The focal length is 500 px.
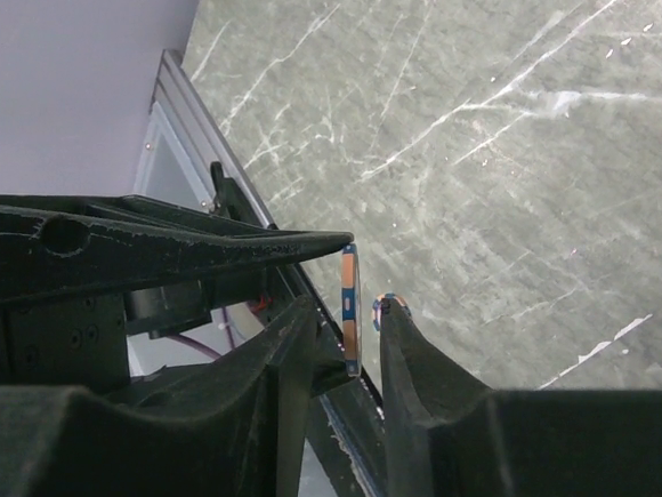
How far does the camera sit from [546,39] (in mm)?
261

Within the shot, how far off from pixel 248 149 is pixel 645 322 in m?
0.388

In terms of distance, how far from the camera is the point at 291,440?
106 mm

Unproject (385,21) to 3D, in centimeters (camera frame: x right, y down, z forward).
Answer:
(3.9, -16.1, 34.6)

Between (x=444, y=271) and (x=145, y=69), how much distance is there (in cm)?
47.2

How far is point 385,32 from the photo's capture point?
347 mm

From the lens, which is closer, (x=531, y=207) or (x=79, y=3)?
(x=531, y=207)

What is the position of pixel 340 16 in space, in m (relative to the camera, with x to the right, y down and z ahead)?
(0.008, -0.179, 0.379)

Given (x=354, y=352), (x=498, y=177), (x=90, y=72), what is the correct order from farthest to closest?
(x=90, y=72) > (x=498, y=177) > (x=354, y=352)

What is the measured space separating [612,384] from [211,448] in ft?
0.892

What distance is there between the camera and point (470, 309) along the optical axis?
12.92 inches

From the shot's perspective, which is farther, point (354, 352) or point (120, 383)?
point (120, 383)

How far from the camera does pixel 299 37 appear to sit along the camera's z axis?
1.378 feet

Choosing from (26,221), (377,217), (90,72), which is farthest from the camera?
(90,72)

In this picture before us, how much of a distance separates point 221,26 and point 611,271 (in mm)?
438

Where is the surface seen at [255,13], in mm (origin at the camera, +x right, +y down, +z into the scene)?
(-70, -219, 463)

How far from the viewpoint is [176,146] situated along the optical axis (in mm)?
627

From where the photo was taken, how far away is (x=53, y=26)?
51.9cm

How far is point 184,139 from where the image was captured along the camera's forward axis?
0.607 meters

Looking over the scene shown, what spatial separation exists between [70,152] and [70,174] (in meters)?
0.038

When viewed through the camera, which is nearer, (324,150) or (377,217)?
(377,217)

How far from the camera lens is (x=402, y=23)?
1.097 ft

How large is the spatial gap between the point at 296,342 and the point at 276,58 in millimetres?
392
